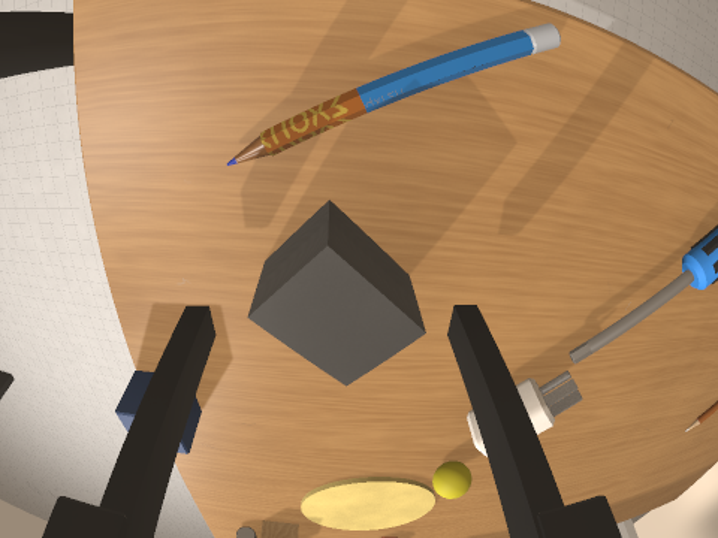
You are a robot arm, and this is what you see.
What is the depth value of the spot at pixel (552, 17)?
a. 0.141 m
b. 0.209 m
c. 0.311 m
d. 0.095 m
d
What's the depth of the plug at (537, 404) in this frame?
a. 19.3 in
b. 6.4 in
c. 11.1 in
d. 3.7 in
b
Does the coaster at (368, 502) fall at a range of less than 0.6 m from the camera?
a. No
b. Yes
b
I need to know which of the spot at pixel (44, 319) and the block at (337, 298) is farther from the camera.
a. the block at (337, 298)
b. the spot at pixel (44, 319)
b
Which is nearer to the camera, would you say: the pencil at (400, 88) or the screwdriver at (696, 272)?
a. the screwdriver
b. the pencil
b
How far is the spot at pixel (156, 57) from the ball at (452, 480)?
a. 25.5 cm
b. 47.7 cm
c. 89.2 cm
a
